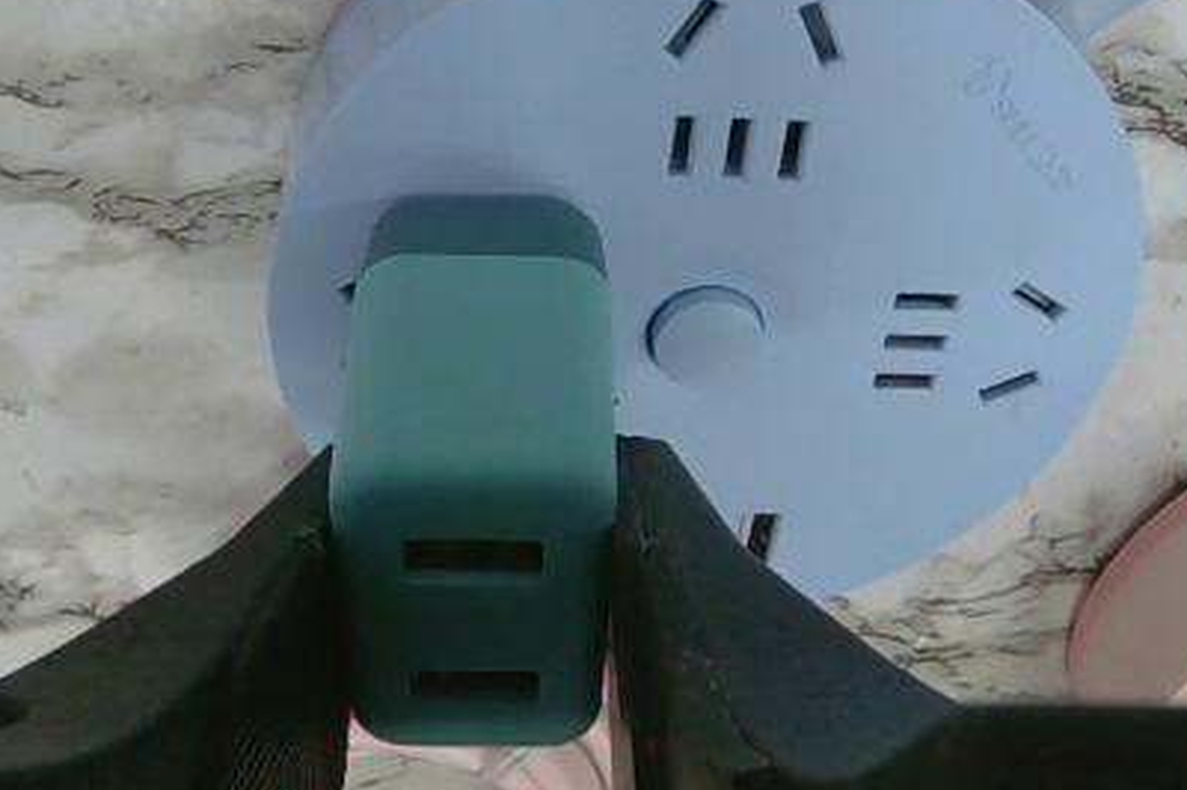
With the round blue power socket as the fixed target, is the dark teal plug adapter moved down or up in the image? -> up
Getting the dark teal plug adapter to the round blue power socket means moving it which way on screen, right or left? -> right
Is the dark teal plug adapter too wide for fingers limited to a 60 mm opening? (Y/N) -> N
